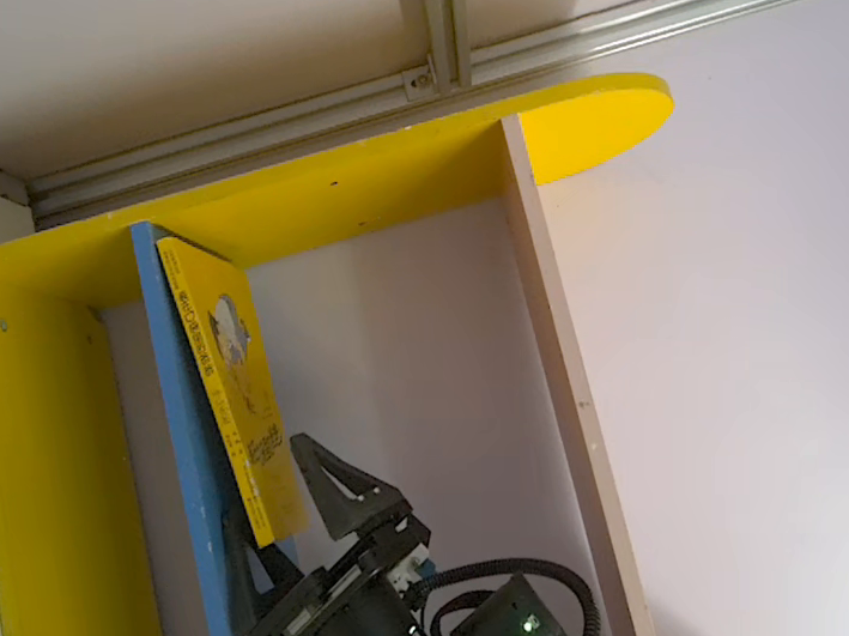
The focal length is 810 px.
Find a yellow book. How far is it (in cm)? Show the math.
Pixel: (206, 280)
Edges: (196, 246), (292, 535)
Size in the image = √((292 − 196)² + (535 − 246)²) = 305 px
Actual size ≈ 22.0 cm
Depth = focal length × actual size ÷ size in the image = 810 × 22.0 ÷ 305 = 58.4 cm
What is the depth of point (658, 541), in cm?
72.4
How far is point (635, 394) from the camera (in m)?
0.734
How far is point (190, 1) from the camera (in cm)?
52.7
